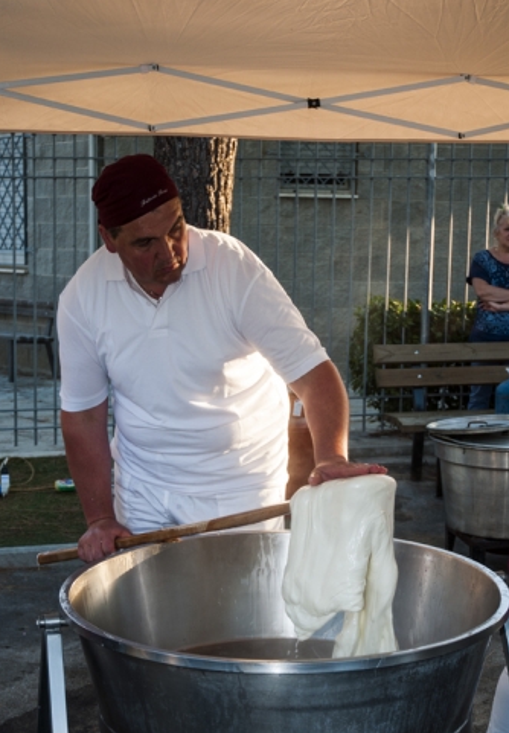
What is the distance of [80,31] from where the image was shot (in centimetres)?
348

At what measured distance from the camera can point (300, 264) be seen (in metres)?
11.8

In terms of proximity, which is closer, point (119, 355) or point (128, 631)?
point (128, 631)

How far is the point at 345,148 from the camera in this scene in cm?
1158

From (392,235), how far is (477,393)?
3821 mm

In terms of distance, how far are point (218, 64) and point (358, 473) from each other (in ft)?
7.34

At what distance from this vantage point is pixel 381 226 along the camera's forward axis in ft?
39.0

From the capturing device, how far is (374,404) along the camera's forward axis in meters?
9.51

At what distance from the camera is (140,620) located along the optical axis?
2.56 meters

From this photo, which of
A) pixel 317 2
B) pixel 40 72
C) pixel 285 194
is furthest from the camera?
pixel 285 194

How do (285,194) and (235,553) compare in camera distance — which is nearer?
(235,553)

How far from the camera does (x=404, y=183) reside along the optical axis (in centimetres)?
1282

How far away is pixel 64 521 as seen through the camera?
6782mm

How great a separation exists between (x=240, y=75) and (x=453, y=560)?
254 centimetres

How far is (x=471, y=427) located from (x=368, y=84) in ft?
5.58

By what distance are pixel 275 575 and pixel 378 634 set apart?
1.54ft

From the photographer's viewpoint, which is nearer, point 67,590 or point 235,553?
point 67,590

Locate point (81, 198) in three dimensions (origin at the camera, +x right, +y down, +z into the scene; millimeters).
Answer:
(-1881, -1819, 11616)

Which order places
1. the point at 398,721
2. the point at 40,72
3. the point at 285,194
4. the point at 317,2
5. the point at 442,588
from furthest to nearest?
the point at 285,194 > the point at 40,72 > the point at 317,2 > the point at 442,588 > the point at 398,721

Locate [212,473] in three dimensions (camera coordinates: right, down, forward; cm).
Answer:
(-12, 31, 305)

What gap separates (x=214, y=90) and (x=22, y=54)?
3.28 feet

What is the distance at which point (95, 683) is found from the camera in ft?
7.25

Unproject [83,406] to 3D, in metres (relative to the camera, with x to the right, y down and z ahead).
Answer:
(-0.51, 0.12, 3.15)
